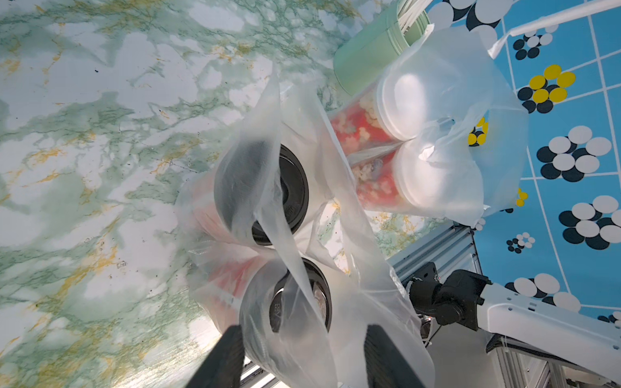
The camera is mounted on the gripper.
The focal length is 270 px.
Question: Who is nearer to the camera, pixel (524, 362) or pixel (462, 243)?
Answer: pixel (462, 243)

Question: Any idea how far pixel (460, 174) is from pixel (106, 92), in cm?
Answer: 41.8 cm

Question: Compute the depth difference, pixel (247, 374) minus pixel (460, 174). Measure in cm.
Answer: 9.0 cm

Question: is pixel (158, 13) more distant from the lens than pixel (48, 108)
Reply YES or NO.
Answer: YES

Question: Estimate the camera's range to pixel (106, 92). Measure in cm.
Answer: 31.4 cm

